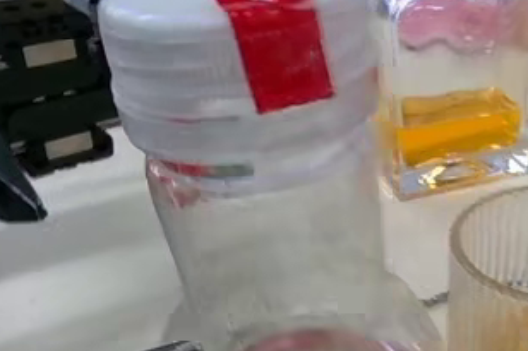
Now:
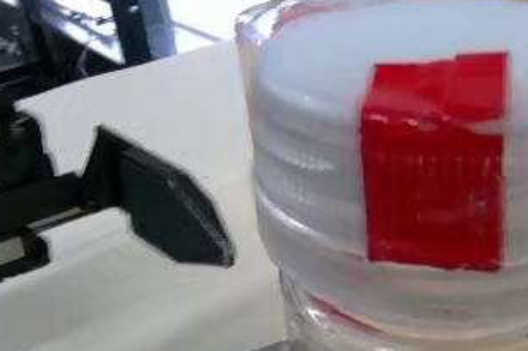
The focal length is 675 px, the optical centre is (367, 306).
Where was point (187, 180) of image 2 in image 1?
hidden
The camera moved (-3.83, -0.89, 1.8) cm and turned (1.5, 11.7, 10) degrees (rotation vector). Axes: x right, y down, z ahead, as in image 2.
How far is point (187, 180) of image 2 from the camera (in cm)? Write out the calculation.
Same point in image 1: hidden, so can't triangulate
Estimated depth ≈ 19.6 cm
